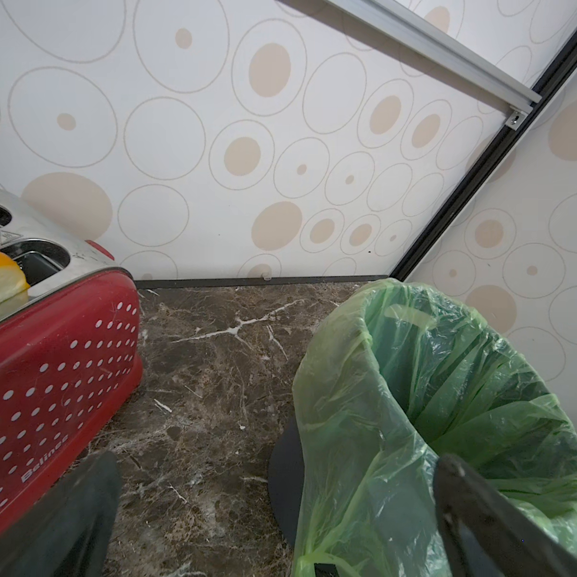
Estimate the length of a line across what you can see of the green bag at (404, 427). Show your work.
Real span ≈ 22.0 cm
Opposite edges: (299, 428), (573, 427)
Span in the image = √((573 − 299)² + (428 − 427)²) = 274 px
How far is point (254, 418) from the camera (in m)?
0.434
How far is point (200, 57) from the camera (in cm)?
37.7
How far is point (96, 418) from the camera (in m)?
0.332
